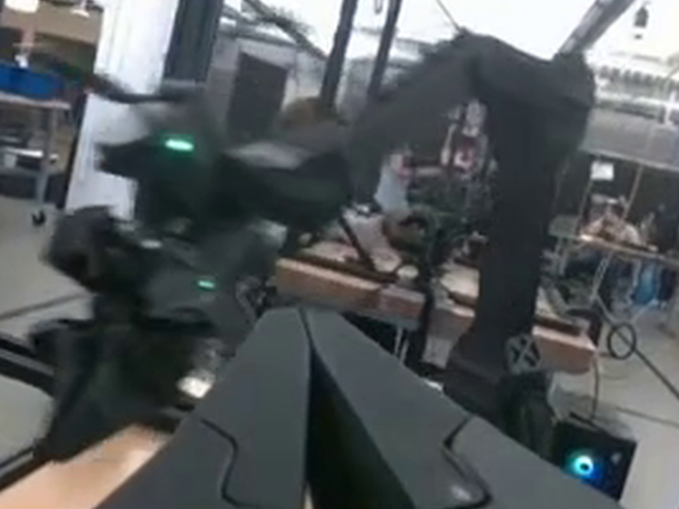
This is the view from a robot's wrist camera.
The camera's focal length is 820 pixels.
how far is it the spot at pixel [287, 186] to the spot at pixel [211, 449]
(in cm)
Answer:
46.7 cm
how far is it the spot at pixel [171, 479] to the spot at pixel [659, 216]
(in cm)
Answer:
521.1 cm
how far is it the spot at pixel [183, 358] to the spot at pixel [621, 3]
(in cm)
Answer:
468.3 cm
Does the camera see the spot at pixel [183, 358] from a shorter distance than the spot at pixel [416, 416]? (Y/N)
Answer:
N
Can you see whether the spot at pixel [659, 216] or the spot at pixel [171, 479] is farther from the camera?
Answer:
the spot at pixel [659, 216]
Distance from camera to the spot at pixel [621, 3] minus distance to the spot at pixel [211, 449]: what is it? (in cm)
Answer:
457.1 cm
